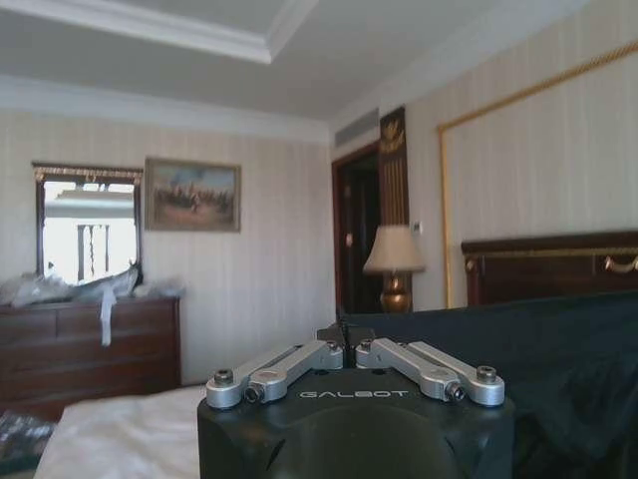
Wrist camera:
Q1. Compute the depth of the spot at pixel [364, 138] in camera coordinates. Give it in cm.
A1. 355cm.

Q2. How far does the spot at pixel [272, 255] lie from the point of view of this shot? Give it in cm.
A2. 379cm.

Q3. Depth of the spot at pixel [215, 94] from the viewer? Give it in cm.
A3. 332cm.

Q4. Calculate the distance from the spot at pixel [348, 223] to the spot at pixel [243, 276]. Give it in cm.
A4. 118cm.

